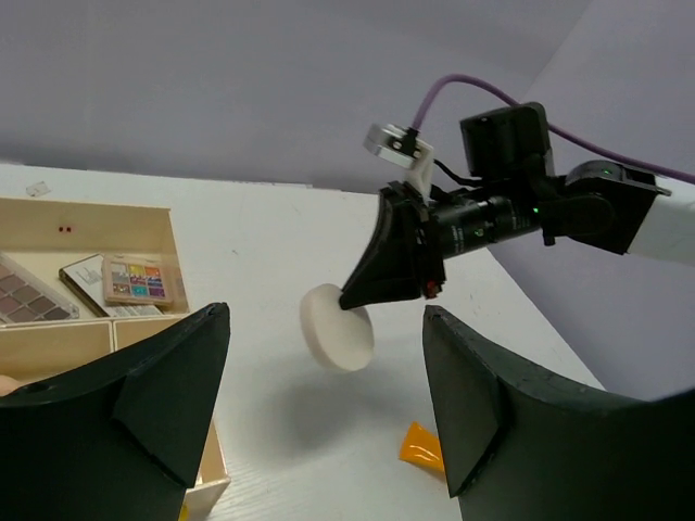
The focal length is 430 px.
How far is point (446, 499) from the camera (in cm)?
48.2
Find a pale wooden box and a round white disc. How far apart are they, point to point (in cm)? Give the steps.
Pale wooden box: pixel (41, 350), depth: about 38.1 cm
Round white disc: pixel (339, 335), depth: about 39.5 cm
Gap in the image plane: about 26.9 cm
Depth gap = 39.5 - 38.1 = 1.4 cm
Straight-line distance = sqrt(gap in the image plane^2 + depth gap^2) = sqrt(26.9^2 + 1.4^2) = 26.9 cm
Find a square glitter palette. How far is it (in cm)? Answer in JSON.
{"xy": [134, 281], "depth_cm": 48.7}
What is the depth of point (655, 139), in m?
0.73
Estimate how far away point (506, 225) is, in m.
0.38
